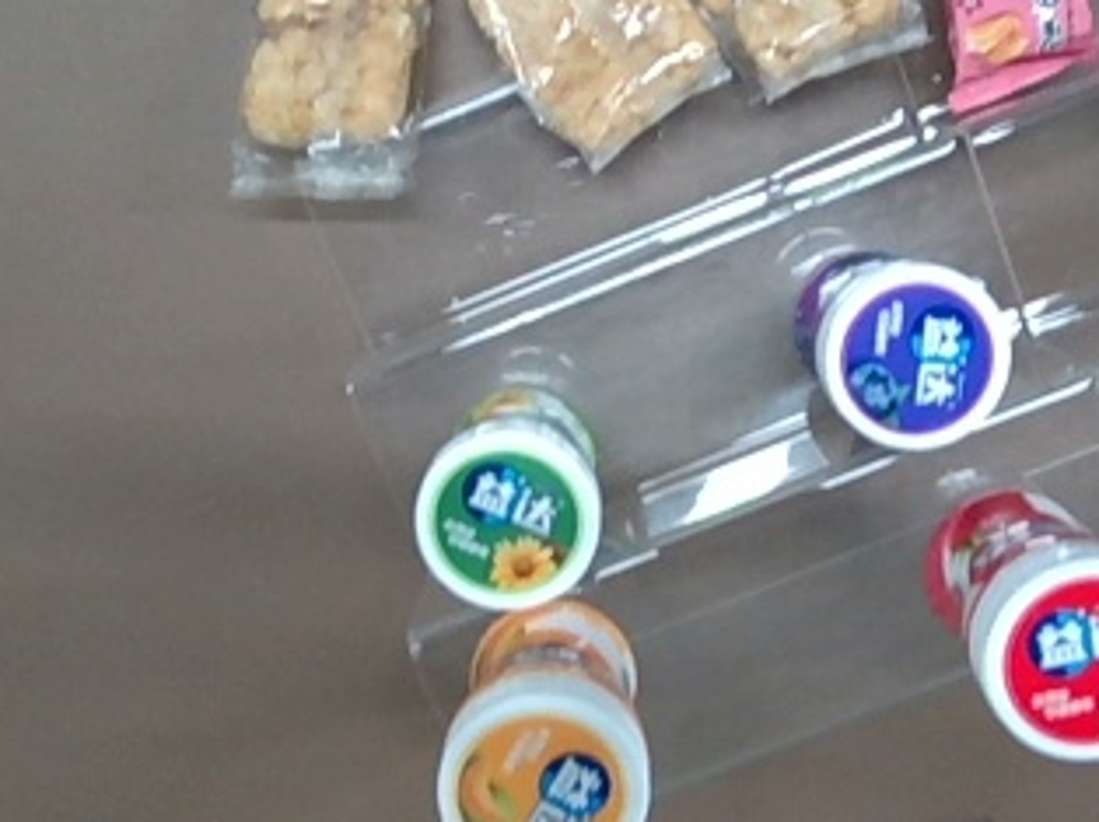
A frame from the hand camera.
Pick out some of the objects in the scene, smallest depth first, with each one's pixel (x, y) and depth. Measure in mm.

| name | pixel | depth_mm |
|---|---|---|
| small plastic jar | [911, 355] | 391 |
| small plastic jar | [509, 512] | 397 |

